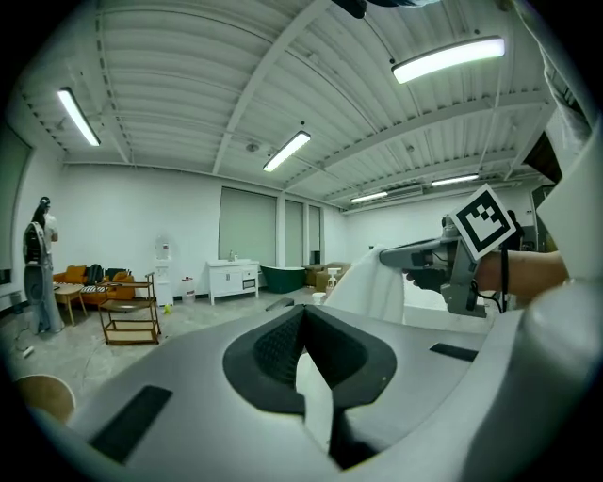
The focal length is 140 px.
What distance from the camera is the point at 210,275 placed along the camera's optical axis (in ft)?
7.819

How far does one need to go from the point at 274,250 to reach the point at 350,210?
3.553 metres

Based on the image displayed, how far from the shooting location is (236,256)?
3088mm

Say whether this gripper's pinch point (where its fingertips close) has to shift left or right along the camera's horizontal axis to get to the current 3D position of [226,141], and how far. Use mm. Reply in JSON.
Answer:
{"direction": "left", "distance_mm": 1183}

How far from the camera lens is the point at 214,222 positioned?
9.674 feet

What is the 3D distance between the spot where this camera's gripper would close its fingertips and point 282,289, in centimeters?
342.3

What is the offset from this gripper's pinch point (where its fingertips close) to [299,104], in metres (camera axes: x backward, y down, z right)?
(-1.346, -1.767, -0.053)

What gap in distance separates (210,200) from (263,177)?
144.6 cm

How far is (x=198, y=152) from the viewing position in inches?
85.26

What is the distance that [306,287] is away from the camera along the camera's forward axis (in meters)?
3.802

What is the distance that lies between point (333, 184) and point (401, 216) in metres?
2.730

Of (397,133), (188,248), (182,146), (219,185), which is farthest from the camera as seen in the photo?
(219,185)

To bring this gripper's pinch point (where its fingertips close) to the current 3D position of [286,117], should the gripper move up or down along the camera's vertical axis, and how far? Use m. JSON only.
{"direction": "up", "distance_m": 1.755}

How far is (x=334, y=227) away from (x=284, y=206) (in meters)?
2.434

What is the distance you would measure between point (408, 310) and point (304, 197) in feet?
14.281

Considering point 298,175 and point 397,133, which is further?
point 298,175

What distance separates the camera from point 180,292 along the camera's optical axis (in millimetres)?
2326

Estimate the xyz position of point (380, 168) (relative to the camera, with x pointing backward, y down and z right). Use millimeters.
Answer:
(-2997, -1666, 1859)

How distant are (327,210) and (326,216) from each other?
11.34 inches

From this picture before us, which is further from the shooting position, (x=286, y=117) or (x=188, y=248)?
(x=188, y=248)

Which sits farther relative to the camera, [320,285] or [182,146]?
[320,285]

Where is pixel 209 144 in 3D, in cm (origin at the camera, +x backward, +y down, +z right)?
(-203.4, -166.9, -166.7)

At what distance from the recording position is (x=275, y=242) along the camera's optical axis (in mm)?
4093

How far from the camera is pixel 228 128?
5.069 ft

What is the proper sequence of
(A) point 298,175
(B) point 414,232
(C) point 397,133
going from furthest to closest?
(B) point 414,232 → (A) point 298,175 → (C) point 397,133

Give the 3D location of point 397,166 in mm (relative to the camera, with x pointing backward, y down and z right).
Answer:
(-2811, -1680, 2224)

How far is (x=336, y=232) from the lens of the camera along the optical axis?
584.0 centimetres
